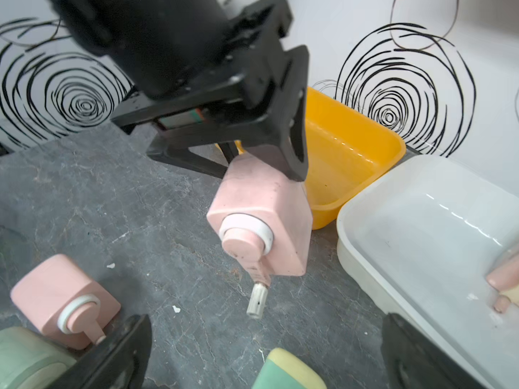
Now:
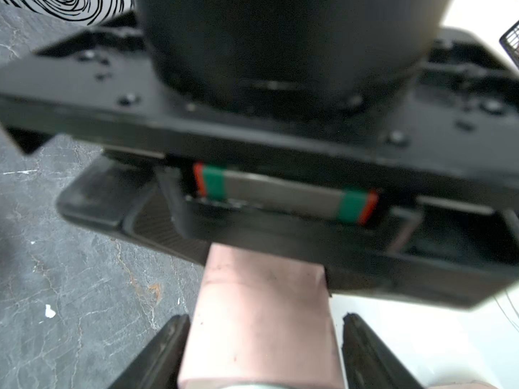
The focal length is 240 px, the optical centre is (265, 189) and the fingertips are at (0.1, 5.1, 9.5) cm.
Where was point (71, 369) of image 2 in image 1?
[204, 336]
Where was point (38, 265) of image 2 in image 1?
[157, 285]
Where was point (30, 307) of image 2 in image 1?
[165, 310]
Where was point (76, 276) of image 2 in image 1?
[182, 283]
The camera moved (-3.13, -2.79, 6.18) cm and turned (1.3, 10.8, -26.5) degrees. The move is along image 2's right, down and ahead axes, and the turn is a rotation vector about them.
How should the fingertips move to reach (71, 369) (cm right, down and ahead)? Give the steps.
In image 1: (204, 336)
Lens distortion: small
Corrected for the turn = (204, 336) rotated by (-1.3, -10.8, 26.5) degrees = (83, 300)
Parallax in y = 300 − 369 = -69 px
Pixels from centre = 300 − 189 = 111 px
Depth = (focal length × move down − pixels from centre × move ahead) ÷ parallax = (240 × (-2.79) − 111 × 6.18) ÷ (-69) = (-669.6 − 685.98) ÷ (-69) = -1355.58 ÷ (-69) = 19.6 cm
Right of the camera ≈ -15.8 cm
Down from the camera ≈ 13.7 cm
From the fingertips = (right, down, depth) − fingertips = (-15.8, 13.7, 19.6) − (0.1, 5.1, 9.5) = (-15.9, 8.6, 10.1) cm
Between the fingers? no
